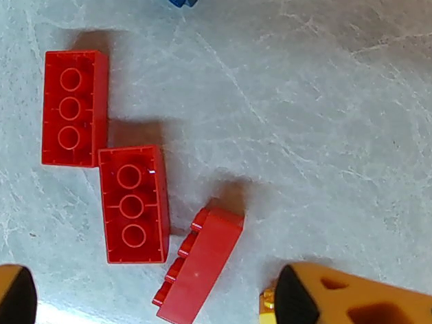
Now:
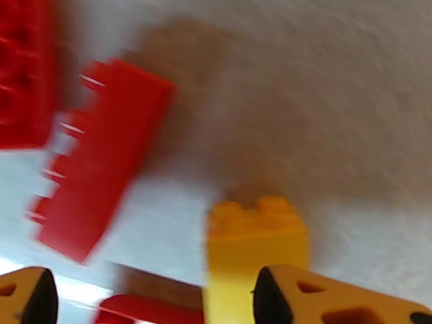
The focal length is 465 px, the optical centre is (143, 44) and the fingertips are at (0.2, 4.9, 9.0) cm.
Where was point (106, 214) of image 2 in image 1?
[202, 300]
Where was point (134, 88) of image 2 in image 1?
[219, 222]
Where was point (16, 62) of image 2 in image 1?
[143, 210]
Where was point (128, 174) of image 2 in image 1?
[215, 275]
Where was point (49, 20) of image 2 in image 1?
[163, 181]
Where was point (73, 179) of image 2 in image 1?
[181, 280]
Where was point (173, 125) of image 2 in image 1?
[242, 244]
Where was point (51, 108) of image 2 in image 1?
[166, 236]
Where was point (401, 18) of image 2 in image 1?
[392, 170]
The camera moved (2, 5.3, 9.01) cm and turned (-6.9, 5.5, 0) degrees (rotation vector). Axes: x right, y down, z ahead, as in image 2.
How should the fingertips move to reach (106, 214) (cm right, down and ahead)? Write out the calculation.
Match in image 1: (202, 300)
Lens distortion: too large to triangulate
Depth by eye ≈ 13.3 cm
Right of the camera ≈ -1.1 cm
Down from the camera ≈ 5.2 cm
From the fingertips = (right, down, depth) − fingertips = (-1.1, 5.2, 13.3) − (0.2, 4.9, 9.0) = (-1.3, 0.3, 4.3) cm
Between the fingers? no
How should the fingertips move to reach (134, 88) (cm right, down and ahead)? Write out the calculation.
Match in image 1: (219, 222)
Lens distortion: too large to triangulate
Depth by eye ≈ 13.6 cm
Right of the camera = (x − centre x) × depth ÷ focal length = (134 − 143) × 13.6 ÷ 465 = -0.3 cm
Down from the camera = (y − centre y) × depth ÷ focal length = (88 − 44) × 13.6 ÷ 465 = 1.3 cm
From the fingertips = (right, down, depth) − fingertips = (-0.3, 1.3, 13.6) − (0.2, 4.9, 9.0) = (-0.5, -3.6, 4.6) cm
Between the fingers? no
